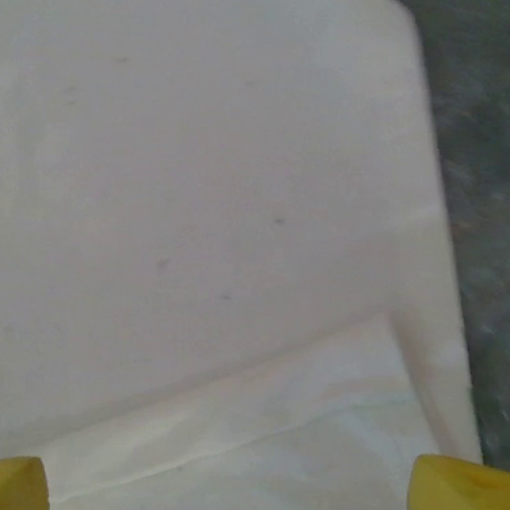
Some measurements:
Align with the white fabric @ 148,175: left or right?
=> I'm going with left.
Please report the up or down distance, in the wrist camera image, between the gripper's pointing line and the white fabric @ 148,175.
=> That's 0.2 centimetres up, gripper frame.
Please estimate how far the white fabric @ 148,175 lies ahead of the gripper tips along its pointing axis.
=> Something like 19.9 centimetres.
